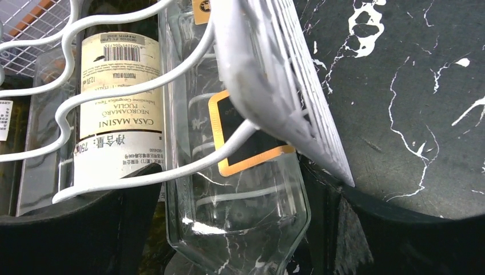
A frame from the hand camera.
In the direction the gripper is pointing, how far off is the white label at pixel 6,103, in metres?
Around 0.114 metres forward.
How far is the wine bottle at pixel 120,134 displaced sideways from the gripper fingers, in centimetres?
6.7 centimetres left, roughly.
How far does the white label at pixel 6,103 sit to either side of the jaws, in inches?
Maybe 9.3 inches left.
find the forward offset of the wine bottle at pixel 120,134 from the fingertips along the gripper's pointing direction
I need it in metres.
Approximately 0.018 metres.
